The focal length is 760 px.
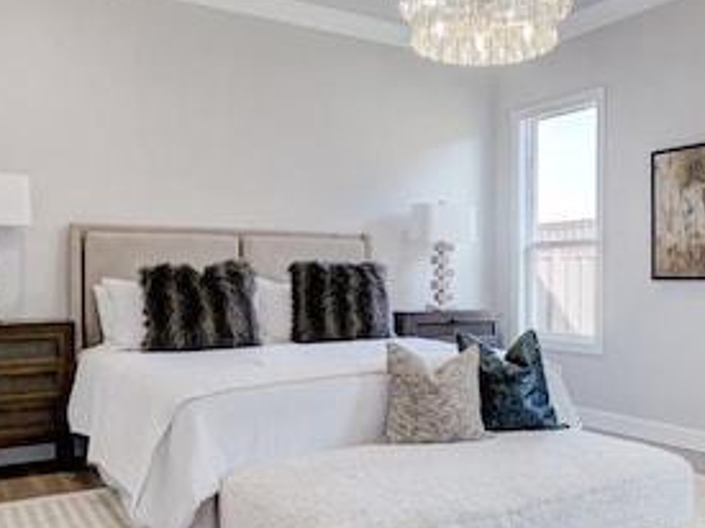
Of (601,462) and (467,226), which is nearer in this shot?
(601,462)

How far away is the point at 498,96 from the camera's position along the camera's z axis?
6212 mm

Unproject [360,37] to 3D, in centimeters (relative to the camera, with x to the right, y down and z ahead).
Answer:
(8, -167, 568)

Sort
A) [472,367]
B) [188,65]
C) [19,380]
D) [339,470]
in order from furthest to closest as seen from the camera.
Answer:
1. [188,65]
2. [19,380]
3. [472,367]
4. [339,470]

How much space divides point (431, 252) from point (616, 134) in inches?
64.9

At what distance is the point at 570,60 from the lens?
545 centimetres

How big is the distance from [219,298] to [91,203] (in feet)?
3.61

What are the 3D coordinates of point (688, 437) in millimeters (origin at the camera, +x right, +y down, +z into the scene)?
(2085, 1072, 4444)

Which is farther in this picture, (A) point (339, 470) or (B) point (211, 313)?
(B) point (211, 313)

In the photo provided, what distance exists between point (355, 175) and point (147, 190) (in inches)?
58.6

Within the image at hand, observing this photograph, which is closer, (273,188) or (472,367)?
(472,367)

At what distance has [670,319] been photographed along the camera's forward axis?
460 cm

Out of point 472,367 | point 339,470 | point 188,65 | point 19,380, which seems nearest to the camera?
point 339,470

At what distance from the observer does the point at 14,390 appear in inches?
167

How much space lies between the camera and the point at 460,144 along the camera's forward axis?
6.07 m

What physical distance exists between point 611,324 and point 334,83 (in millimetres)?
2625

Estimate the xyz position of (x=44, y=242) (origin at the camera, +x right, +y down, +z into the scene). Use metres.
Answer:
(-1.76, -0.12, 4.67)

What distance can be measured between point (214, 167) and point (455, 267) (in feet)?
6.71

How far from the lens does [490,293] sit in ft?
20.1

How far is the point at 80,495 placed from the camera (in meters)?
3.88

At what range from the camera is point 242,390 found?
114 inches

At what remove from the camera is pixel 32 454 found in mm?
4532

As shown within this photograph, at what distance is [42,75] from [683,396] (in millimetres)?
4308
